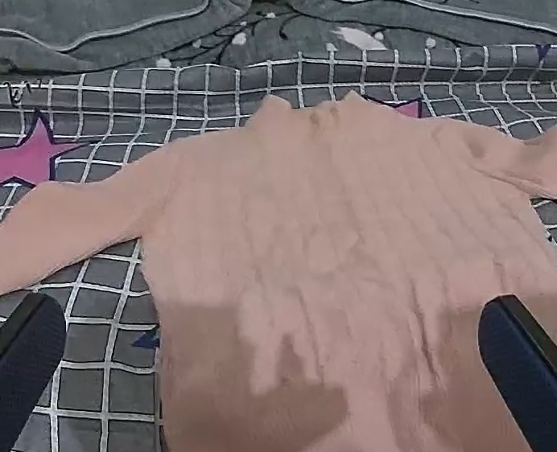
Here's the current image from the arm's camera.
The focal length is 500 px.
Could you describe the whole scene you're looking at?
A pink long-sleeved top is laid out flat on a grey fabric with a white grid pattern and a few stars. Another grey fabric with a floral-looking pattern lies behind it. Two dark gripper fingers reach in from the lower left and lower right.
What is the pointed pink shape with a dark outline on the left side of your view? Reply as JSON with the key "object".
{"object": "star printed on the fabric"}
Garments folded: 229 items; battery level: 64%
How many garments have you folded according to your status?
229 items
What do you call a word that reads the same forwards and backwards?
A word that reads the same in both directions is called a palindrome.
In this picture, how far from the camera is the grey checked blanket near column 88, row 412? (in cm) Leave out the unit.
32.1
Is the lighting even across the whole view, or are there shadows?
The lighting is uneven, with soft shadows falling across the lower part of the view.
